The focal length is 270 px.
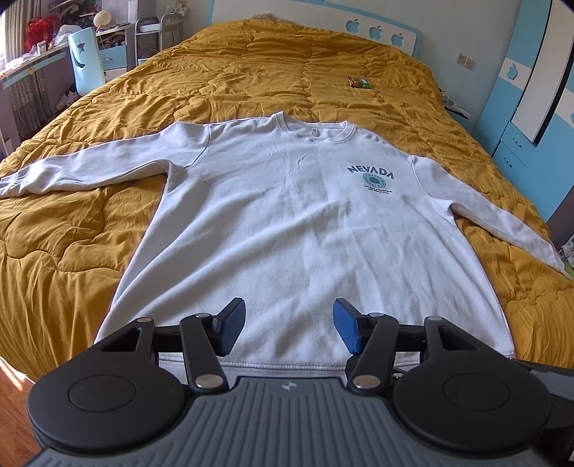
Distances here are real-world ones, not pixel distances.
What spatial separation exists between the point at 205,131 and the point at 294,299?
1.354ft

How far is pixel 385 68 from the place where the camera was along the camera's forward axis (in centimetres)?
127.3

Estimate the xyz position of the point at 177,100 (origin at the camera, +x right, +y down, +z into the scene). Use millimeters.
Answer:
(-296, -369, 600)

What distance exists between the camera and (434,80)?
1.334 metres

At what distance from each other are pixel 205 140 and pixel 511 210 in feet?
2.399

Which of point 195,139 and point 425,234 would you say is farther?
point 195,139

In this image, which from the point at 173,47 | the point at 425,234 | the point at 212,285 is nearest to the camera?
the point at 212,285

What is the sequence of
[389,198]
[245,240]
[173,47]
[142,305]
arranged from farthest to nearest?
[173,47], [389,198], [245,240], [142,305]

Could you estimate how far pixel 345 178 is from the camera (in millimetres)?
455

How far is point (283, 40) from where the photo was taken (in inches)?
47.12

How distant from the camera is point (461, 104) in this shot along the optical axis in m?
1.683

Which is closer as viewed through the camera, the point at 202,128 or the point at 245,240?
the point at 245,240

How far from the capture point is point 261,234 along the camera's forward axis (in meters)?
0.314

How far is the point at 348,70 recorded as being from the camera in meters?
1.199

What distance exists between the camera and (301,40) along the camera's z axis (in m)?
1.212

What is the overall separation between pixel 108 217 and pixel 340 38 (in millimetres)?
1585

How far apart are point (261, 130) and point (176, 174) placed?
23.3 cm

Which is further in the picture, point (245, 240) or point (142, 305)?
point (245, 240)

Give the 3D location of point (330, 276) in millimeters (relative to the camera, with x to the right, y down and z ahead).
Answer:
(43, 38, 275)

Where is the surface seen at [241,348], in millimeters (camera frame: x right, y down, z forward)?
(-39, 90, 206)

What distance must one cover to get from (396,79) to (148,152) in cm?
141.1

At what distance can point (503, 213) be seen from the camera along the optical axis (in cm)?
48.1

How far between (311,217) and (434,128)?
30.70 inches
